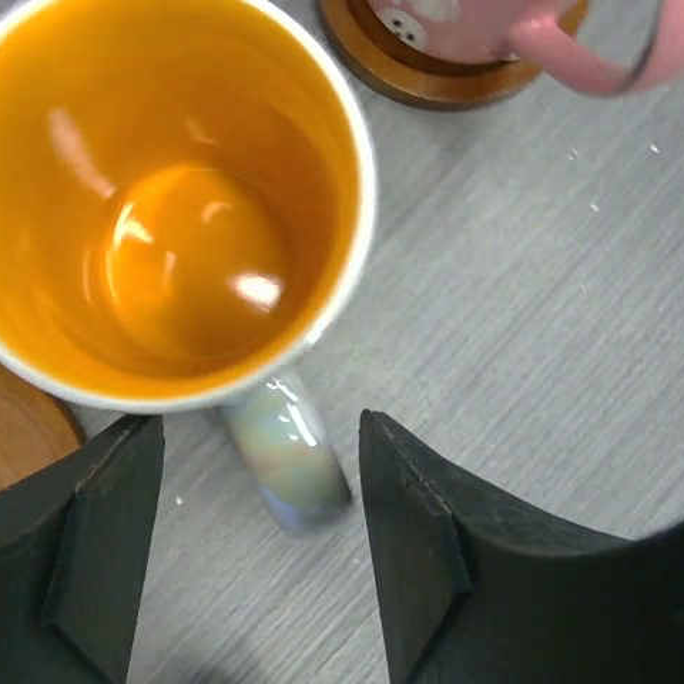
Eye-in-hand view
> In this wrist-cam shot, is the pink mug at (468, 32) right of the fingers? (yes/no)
yes
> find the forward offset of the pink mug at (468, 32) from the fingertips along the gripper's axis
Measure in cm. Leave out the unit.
13.2
